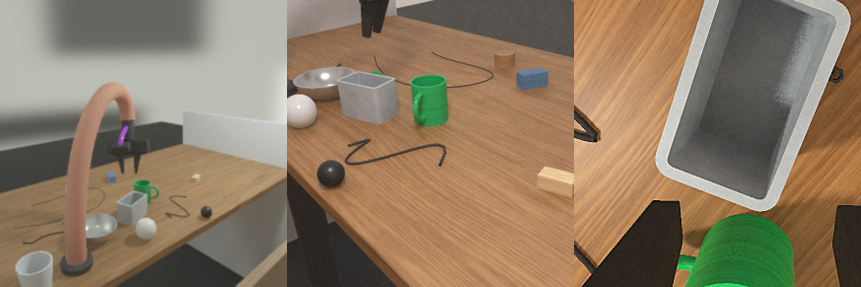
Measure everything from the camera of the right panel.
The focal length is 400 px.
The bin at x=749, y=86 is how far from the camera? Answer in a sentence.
In camera coordinates, the bin at x=749, y=86 has a depth of 26.1 cm.
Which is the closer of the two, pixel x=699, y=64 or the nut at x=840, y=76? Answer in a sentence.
Between pixel x=699, y=64 and the nut at x=840, y=76, the lens is nearest to pixel x=699, y=64.
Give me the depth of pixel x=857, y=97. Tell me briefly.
The photo places pixel x=857, y=97 at a depth of 25.3 cm.
